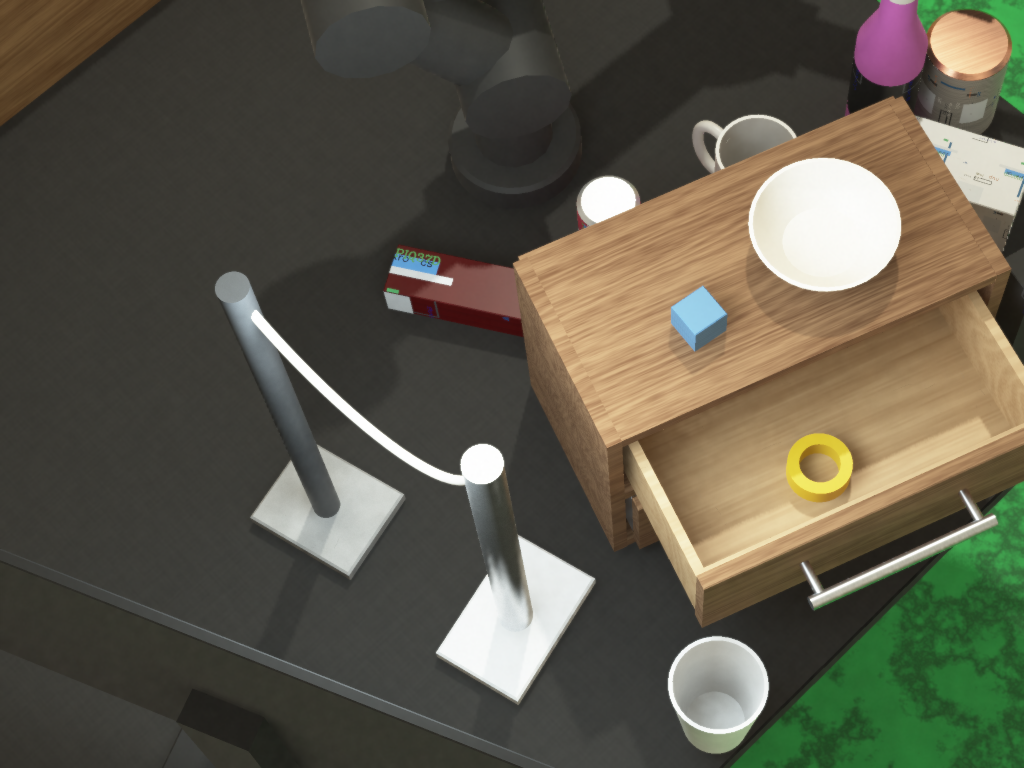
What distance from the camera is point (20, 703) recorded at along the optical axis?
1673 mm

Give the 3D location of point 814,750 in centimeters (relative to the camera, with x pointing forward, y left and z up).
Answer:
(225.2, -33.8, -40.9)

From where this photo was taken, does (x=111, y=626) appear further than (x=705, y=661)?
No

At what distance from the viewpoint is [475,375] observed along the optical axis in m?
1.766

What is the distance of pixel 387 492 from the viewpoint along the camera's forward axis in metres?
1.711

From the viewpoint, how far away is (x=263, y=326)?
1.368 meters

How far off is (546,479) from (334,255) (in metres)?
0.293

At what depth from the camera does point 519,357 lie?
5.809 feet

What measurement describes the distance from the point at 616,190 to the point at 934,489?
38.3 cm

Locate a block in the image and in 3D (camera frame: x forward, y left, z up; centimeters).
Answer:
(699, 318), at (148.7, -13.8, 4.8)

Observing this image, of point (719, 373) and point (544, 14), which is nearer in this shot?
point (719, 373)

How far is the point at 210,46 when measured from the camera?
1.927 m

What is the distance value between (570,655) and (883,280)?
1.324 ft

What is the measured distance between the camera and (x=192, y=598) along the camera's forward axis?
1.700m

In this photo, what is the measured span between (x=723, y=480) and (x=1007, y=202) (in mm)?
369

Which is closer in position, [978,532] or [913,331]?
[978,532]

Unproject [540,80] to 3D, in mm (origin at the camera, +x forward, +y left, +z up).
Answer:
(1665, -24, 251)

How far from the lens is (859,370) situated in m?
1.608
